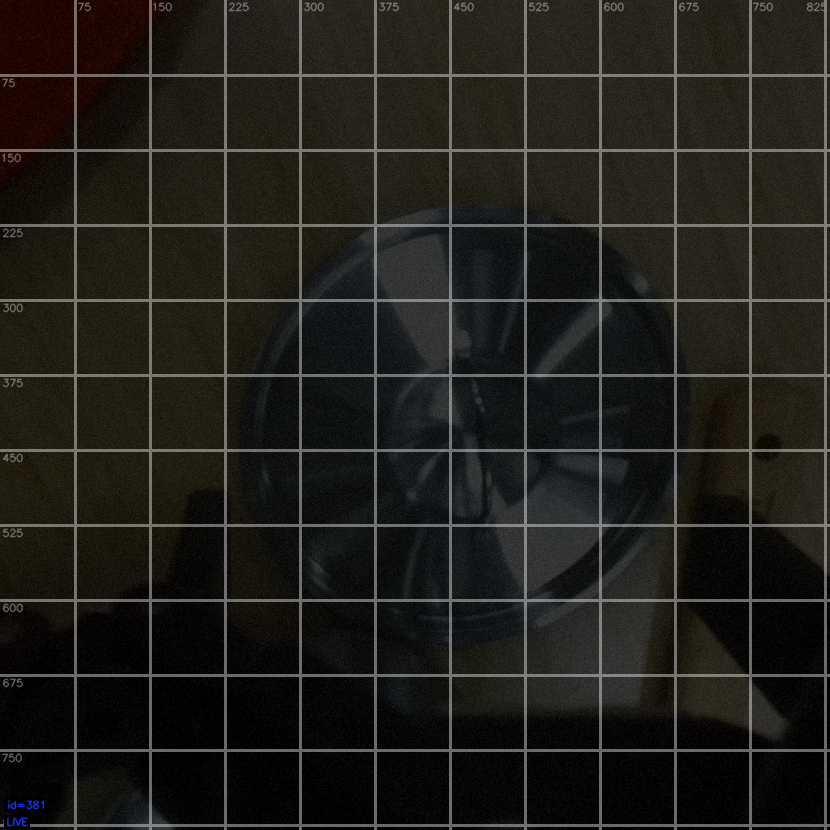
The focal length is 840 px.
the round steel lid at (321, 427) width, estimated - 0.122 meters
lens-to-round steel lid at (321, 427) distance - 0.227 meters
